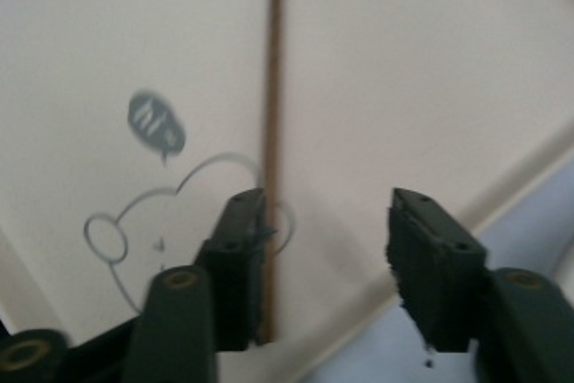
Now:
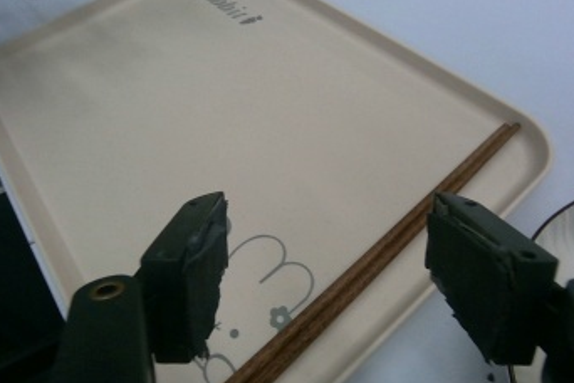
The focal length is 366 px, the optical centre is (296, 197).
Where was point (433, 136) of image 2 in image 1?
[478, 30]
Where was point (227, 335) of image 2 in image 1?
hidden
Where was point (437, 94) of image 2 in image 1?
out of view
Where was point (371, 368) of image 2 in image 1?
[354, 337]
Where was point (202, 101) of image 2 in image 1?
out of view
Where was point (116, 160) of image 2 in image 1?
[13, 21]
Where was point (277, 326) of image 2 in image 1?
hidden
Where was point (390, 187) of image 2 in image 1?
[406, 103]
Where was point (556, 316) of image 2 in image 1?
on the gripper
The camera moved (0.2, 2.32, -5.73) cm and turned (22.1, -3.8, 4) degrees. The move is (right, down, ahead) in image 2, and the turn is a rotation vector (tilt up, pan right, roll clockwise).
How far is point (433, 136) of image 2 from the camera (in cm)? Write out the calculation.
Match in image 1: (478, 30)
Lens distortion: small
Without the rotation = (478, 30) rotated by (-22.1, 3.8, -4) degrees = (483, 167)
Disparity in x = 483 - 433 = 50 px
Pixels from centre = 483 - 296 = 187 px
Depth = (focal length * move right - pixels from centre * move ahead) / disparity = (366 * 0.2 - 187 * (-5.73)) / 50 = (73.2 - (-1071.51)) / 50 = 1144.71 / 50 = 22.9 cm
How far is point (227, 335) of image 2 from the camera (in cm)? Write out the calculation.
Match in image 1: hidden, so can't triangulate
Estimated depth ~ 18.1 cm
